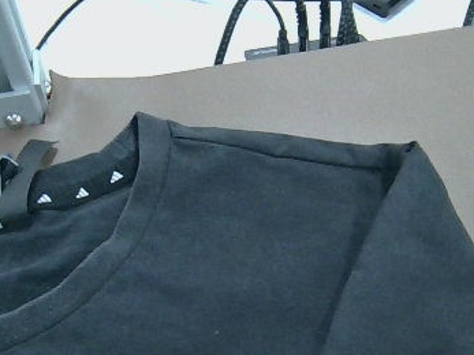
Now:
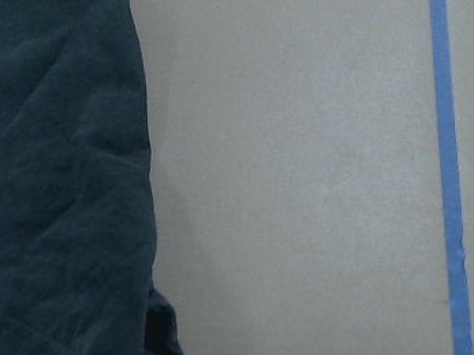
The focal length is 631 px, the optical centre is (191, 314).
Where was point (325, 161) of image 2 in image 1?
out of view
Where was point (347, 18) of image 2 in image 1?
out of view
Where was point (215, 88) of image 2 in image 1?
out of view
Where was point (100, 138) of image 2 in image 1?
out of view
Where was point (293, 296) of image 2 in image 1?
out of view
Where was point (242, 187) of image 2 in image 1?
out of view
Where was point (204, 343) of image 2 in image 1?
out of view
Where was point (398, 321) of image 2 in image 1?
out of view
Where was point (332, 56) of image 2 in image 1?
out of view
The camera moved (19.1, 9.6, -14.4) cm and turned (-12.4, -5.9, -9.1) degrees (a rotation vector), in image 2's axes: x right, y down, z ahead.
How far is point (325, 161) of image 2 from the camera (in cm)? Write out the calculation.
In image 1: out of view, so can't triangulate
Depth by eye ≈ 37.0 cm
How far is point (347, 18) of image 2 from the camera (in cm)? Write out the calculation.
In image 1: out of view, so can't triangulate
Depth by eye ≈ 39.9 cm
